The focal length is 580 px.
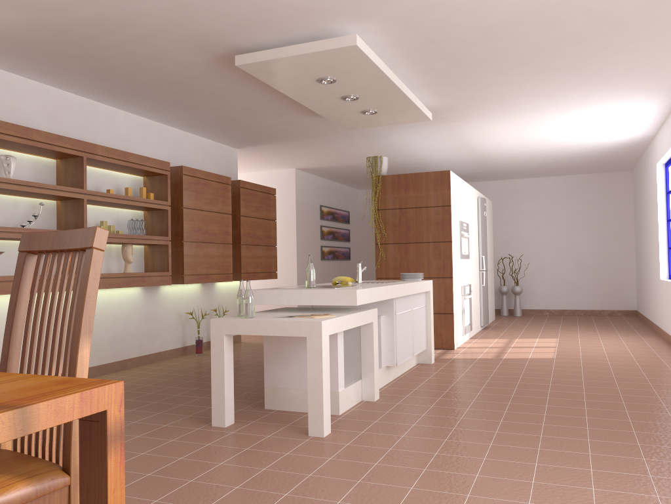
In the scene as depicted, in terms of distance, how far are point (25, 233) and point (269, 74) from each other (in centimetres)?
294

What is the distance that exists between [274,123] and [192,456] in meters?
4.10

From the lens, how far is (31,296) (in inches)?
61.5

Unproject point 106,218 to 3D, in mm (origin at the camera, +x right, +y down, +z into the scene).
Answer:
(-2088, -308, 5298)

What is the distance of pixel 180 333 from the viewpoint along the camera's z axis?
636 cm

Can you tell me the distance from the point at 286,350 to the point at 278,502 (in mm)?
1551

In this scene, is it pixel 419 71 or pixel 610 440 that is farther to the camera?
pixel 419 71

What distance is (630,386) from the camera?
438 centimetres

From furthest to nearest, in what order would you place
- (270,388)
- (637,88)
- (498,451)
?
(637,88) > (270,388) > (498,451)

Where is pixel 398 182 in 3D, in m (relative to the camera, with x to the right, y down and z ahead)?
(0.73, -0.80, 6.71)

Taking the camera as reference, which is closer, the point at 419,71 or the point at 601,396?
the point at 601,396

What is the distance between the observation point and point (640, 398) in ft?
13.1

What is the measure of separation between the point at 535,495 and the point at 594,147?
6.67 m

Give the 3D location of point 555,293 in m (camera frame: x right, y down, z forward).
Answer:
(3.96, 0.75, 10.47)

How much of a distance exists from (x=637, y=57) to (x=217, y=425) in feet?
13.3

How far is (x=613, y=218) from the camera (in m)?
10.1

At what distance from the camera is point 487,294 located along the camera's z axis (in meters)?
8.61

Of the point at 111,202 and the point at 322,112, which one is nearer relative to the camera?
the point at 111,202

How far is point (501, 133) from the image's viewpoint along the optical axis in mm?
6951

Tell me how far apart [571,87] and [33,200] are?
15.2 feet

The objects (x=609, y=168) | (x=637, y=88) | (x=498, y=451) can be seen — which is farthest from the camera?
(x=609, y=168)

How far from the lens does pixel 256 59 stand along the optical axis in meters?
3.98

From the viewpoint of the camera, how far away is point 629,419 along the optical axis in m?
3.49
